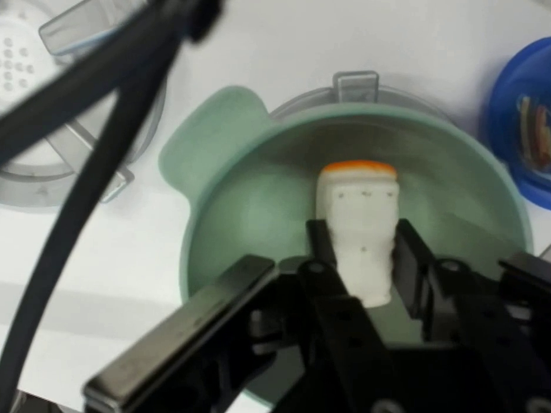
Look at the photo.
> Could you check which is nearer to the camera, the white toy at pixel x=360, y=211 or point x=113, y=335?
the white toy at pixel x=360, y=211
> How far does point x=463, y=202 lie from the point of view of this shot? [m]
0.162 m
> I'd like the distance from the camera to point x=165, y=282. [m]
0.230 m
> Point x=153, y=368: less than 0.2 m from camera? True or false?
true
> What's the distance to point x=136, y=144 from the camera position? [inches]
7.9 in
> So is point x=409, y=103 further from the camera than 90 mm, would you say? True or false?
true
